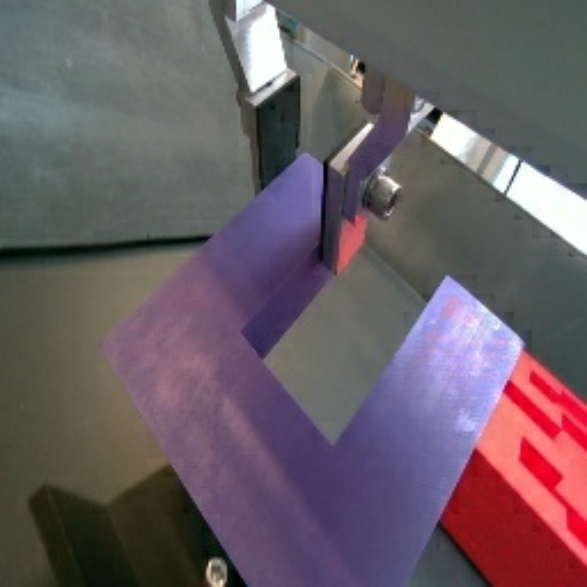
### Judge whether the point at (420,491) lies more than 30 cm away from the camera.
No.

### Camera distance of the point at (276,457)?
14.1 cm.

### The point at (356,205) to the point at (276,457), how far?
9.2 cm.

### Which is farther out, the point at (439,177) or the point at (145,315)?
The point at (439,177).

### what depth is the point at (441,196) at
51.1 cm.

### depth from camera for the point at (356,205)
16.9 cm.

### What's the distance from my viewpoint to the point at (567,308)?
44.0 cm.

